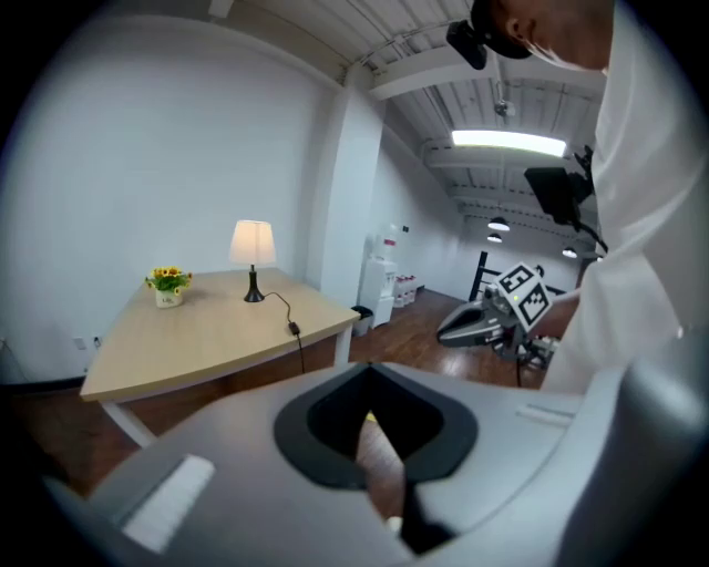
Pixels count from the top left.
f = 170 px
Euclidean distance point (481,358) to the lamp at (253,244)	2.32 m
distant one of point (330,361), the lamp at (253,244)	point (330,361)
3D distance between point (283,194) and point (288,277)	0.69 m
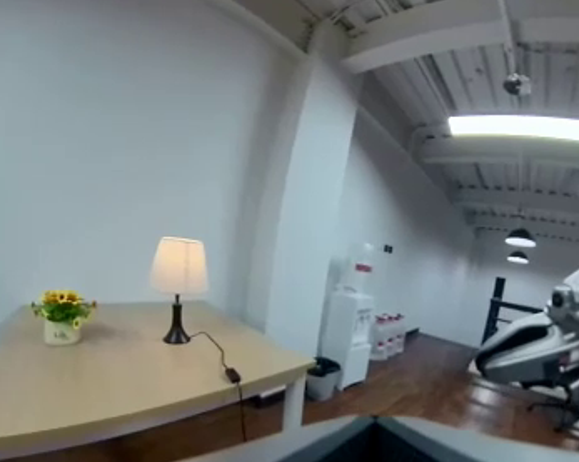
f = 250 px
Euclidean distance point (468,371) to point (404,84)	3.39 m
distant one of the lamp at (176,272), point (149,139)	point (149,139)
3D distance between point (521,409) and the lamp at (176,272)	2.77 m
